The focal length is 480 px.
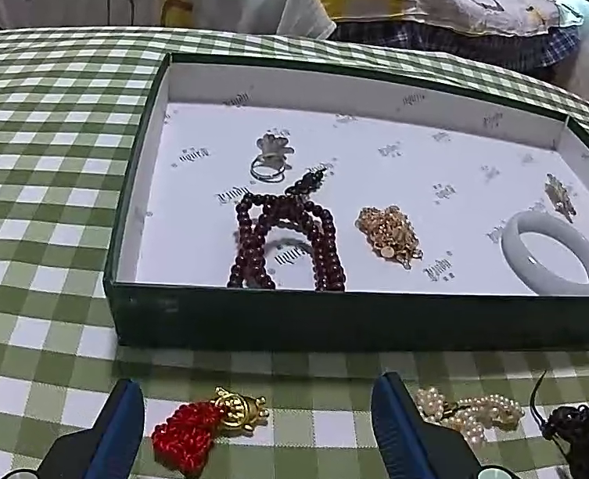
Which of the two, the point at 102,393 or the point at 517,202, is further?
the point at 517,202

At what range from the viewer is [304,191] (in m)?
0.249

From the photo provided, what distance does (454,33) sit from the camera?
2.728 feet

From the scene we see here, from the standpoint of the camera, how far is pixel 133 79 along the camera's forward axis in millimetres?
342

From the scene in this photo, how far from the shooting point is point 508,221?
27.3cm

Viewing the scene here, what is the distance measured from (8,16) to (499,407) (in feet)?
5.242

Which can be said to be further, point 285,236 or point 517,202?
point 517,202

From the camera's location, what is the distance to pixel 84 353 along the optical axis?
0.160 meters

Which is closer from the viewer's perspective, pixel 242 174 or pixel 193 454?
pixel 193 454

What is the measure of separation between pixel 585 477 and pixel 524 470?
26 mm

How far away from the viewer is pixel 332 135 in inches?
12.13

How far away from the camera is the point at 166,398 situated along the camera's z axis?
15.4 cm

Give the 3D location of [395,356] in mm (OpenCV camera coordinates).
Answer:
(41, 46, 185)

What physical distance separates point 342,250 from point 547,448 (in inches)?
5.05

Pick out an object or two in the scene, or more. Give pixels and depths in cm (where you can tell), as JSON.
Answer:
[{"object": "white bangle", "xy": [554, 253]}, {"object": "dark green tray", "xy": [410, 320], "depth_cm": 17.0}, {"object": "small brooch", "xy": [560, 195], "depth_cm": 31.2}, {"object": "red-tasselled gold charm", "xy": [210, 423], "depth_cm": 13.9}, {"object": "ring", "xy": [263, 167]}, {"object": "dark red bead string", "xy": [292, 246]}]

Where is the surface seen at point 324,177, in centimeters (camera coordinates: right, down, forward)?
(1.7, -3.5, 27.0)

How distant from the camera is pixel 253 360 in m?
0.173

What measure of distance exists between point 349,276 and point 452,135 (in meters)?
0.190
